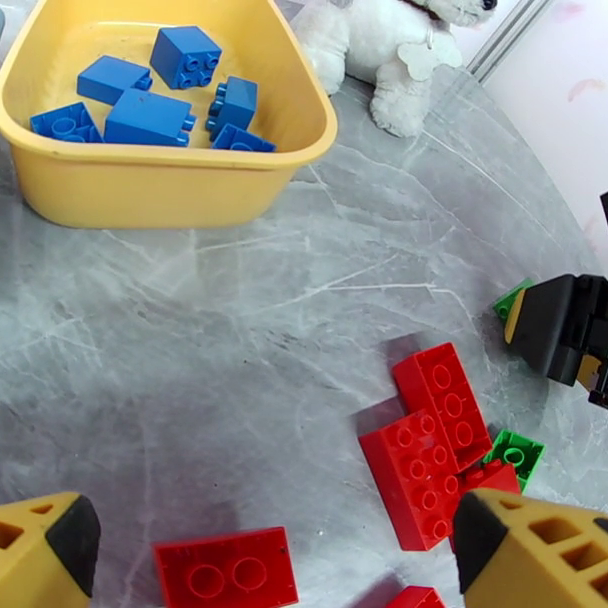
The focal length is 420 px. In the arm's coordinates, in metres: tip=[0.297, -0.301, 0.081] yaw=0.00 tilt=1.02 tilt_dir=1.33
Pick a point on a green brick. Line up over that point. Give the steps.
Green brick: pixel (513, 448)
Spot straight below the gripper: (214, 518)
Gap right in the picture ≈ 0.165 m
Gap up in the picture ≈ 0.029 m
Picture right, in the arm's axes = (cos(yaw), sin(yaw)) = (cos(0.00), sin(0.00)) = (1.000, 0.000)
Picture up, in the arm's axes = (-sin(yaw), cos(yaw)) = (0.000, 1.000)
Move = gap right × picture right + gap up × picture up = 0.165 × (1.000, 0.000) + 0.029 × (0.000, 1.000) = (0.165, 0.029) m
New position = tip + move = (0.297, -0.301) + (0.165, 0.029) = (0.462, -0.272) m
Length of the move = √(0.165² + 0.029²) = 0.168 m
Already lined up (within 0.02 m)? 0.168 ≥ 0.02, so no
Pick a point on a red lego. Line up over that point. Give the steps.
Red lego: pixel (244, 571)
Spot straight below the gripper: (214, 518)
Gap right in the picture ≈ 0.008 m
Gap up in the picture ≈ -0.021 m
Picture right, in the arm's axes = (cos(yaw), sin(yaw)) = (cos(0.00), sin(0.00)) = (1.000, 0.000)
Picture up, in the arm's axes = (-sin(yaw), cos(yaw)) = (0.000, 1.000)
Move = gap right × picture right + gap up × picture up = 0.008 × (1.000, 0.000) + (-0.021) × (0.000, 1.000) = (0.008, -0.021) m
New position = tip + move = (0.297, -0.301) + (0.008, -0.021) = (0.305, -0.322) m
Length of the move = √(0.008² + (-0.021)²) = 0.022 m
Already lined up (within 0.02 m)? 0.022 ≥ 0.02, so no
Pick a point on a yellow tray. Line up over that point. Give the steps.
Yellow tray: pixel (77, 184)
Spot straight below the gripper: (214, 518)
Gap right in the picture ≈ -0.075 m
Gap up in the picture ≈ 0.112 m
Picture right, in the arm's axes = (cos(yaw), sin(yaw)) = (cos(0.00), sin(0.00)) = (1.000, 0.000)
Picture up, in the arm's axes = (-sin(yaw), cos(yaw)) = (0.000, 1.000)
Move = gap right × picture right + gap up × picture up = -0.075 × (1.000, 0.000) + 0.112 × (0.000, 1.000) = (-0.075, 0.112) m
New position = tip + move = (0.297, -0.301) + (-0.075, 0.112) = (0.222, -0.189) m
Length of the move = √((-0.075)² + 0.112²) = 0.135 m
Already lined up (within 0.02 m)? 0.135 ≥ 0.02, so no
